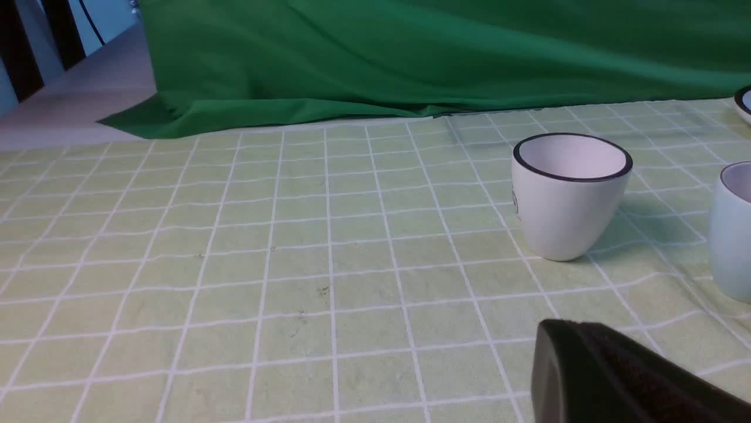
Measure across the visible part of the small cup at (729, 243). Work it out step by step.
Physical span ≈ 8.4 cm
Edges: (729, 165), (729, 295)
Span in pixels = 295 - 165 = 130 px
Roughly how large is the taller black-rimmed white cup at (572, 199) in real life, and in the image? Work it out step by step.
Physical span ≈ 9.2 cm
Edges: (572, 133), (572, 259)
Span in pixels = 259 - 133 = 126 px
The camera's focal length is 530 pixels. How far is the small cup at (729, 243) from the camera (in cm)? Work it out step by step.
Distance = focal length × physical span / span in pixels = 530 × 8.4 / 130 = 34.2 cm
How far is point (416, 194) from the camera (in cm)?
47.2
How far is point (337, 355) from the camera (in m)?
0.315
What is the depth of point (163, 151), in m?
0.564
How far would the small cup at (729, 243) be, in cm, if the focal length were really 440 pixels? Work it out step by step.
Distance = focal length × physical span / span in pixels = 440 × 8.4 / 130 = 28.4 cm
